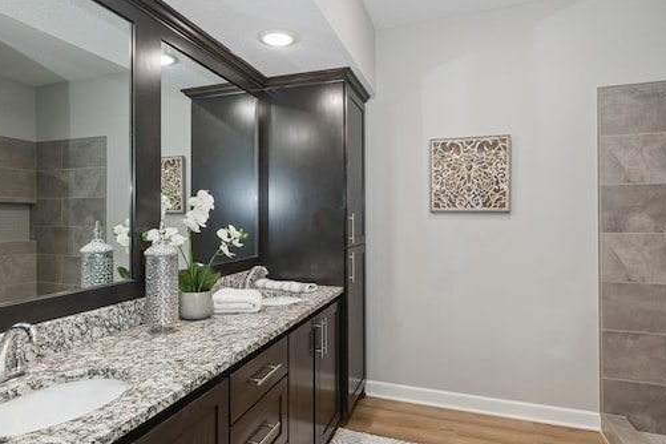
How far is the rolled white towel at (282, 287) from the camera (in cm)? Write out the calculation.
Edges: (255, 283), (316, 289)
Actual size ≈ 36.2 cm
Apparent size = sqrt((316 - 255)^2 + (289 - 283)^2) = 61 px
Focal length ≈ 420 px
Distance = focal length * actual size / apparent size = 420 * 36.2 / 61 = 249.2 cm
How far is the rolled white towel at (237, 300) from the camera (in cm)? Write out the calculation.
Edges: (212, 300), (263, 300)
Actual size ≈ 22.9 cm
Apparent size = 263 - 212 = 51 px
Distance = focal length * actual size / apparent size = 420 * 22.9 / 51 = 188.6 cm
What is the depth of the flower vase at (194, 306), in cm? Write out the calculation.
Edges: (179, 306), (213, 306)
Actual size ≈ 14.3 cm
Apparent size = 213 - 179 = 34 px
Distance = focal length * actual size / apparent size = 420 * 14.3 / 34 = 176.6 cm
